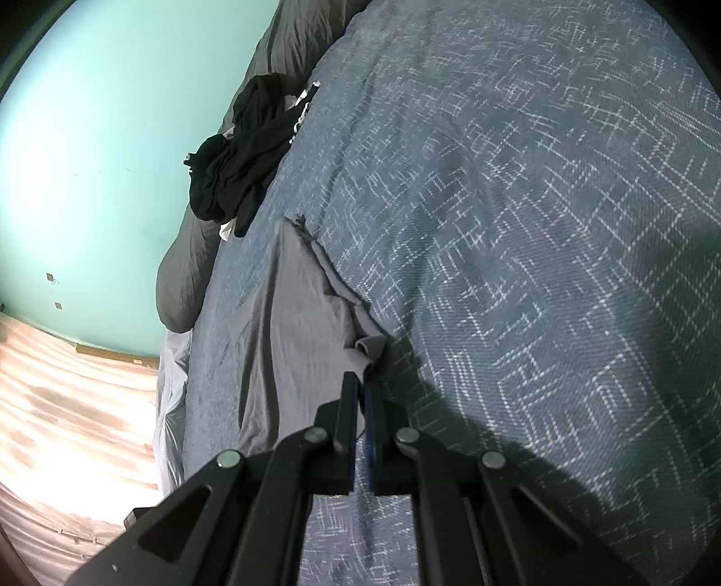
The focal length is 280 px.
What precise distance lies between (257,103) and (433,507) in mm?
802

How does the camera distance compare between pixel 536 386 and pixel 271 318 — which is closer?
pixel 536 386

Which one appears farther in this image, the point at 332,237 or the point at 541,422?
the point at 332,237

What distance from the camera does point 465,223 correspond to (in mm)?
113

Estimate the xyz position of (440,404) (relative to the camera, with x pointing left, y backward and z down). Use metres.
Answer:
(-0.032, -0.102, 0.038)

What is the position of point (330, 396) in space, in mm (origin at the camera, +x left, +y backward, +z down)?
(17, -152, 50)

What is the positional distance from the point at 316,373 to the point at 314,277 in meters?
0.068

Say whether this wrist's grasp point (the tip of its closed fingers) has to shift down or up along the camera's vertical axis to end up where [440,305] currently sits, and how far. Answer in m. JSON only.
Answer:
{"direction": "up", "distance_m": 0.038}

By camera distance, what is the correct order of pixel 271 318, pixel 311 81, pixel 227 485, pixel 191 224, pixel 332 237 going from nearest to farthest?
pixel 227 485 → pixel 332 237 → pixel 271 318 → pixel 311 81 → pixel 191 224

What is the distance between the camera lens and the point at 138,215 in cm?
96.8

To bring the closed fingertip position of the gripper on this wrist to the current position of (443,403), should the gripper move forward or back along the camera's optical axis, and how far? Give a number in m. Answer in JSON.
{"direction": "back", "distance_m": 0.029}

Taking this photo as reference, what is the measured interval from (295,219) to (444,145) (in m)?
0.191

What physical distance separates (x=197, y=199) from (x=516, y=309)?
0.821 meters

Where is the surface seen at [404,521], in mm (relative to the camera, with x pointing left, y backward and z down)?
(-19, -92, 92)

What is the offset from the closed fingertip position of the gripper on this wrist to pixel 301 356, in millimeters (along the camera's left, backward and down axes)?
(41, -59, -3)

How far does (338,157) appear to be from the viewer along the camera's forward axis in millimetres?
233

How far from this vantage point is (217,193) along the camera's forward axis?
60.4 centimetres

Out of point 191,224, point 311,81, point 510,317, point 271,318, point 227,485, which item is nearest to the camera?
point 227,485

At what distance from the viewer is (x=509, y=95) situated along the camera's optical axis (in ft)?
0.302

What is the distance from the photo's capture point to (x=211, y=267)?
3.109ft

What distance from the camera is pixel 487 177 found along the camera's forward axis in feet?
0.341

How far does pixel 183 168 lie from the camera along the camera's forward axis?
90.0cm

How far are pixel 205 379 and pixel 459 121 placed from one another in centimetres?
72.2

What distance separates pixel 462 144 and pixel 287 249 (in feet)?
0.581

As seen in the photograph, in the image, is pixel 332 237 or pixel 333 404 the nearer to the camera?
pixel 333 404

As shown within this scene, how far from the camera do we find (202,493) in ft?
0.169

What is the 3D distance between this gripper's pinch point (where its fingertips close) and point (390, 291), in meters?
0.049
